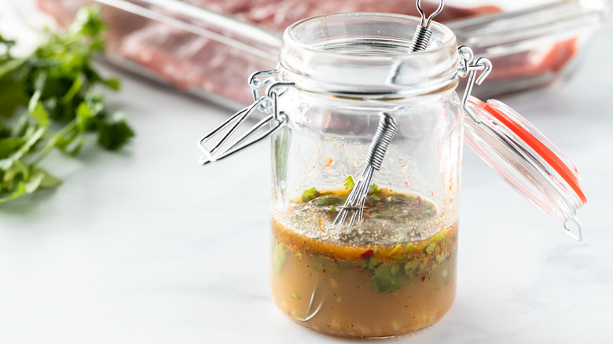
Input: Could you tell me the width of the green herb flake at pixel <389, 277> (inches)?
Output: 0.4 inches.
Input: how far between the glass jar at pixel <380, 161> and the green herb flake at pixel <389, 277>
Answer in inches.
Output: 1.6 inches.
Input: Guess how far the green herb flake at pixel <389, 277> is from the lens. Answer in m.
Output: 0.375 meters.
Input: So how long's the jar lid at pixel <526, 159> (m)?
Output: 0.065 meters.
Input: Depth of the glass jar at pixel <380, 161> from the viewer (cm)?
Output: 37.9 centimeters.
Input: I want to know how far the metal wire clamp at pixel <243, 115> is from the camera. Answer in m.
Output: 0.394 meters.
